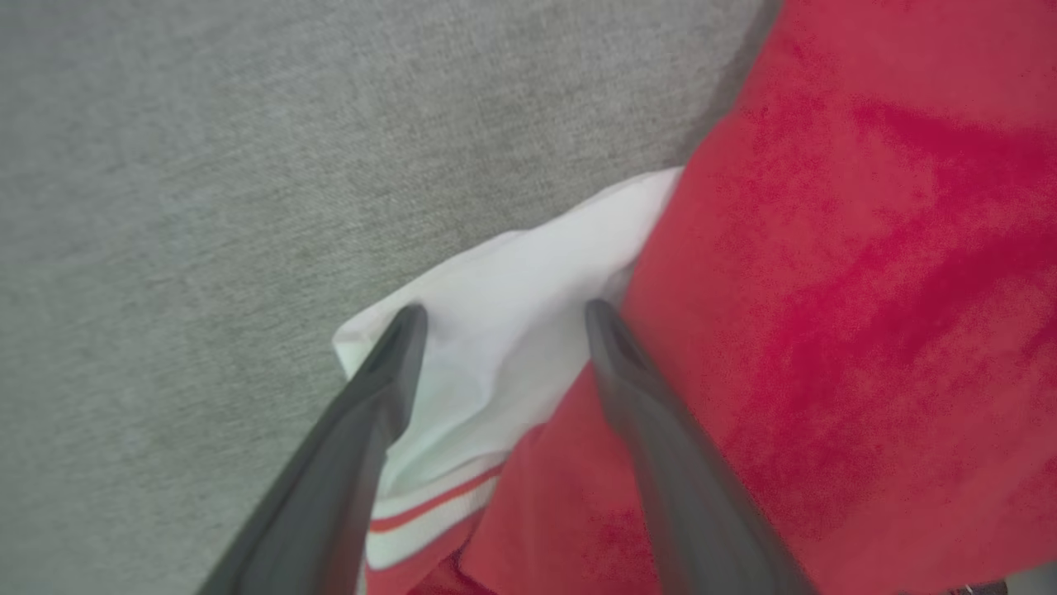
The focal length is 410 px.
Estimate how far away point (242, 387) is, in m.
0.106
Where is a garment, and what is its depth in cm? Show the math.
Pixel: (504, 296)
Edges: (397, 291), (557, 401)
Apparent size = √((557 − 397)² + (401 − 291)²) = 194 px
Physical size ≈ 5.1 cm
Distance from the camera = focal length × physical size / apparent size = 410 × 5.1 / 194 = 10.8 cm
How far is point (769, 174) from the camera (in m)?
0.098
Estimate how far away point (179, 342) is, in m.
0.103
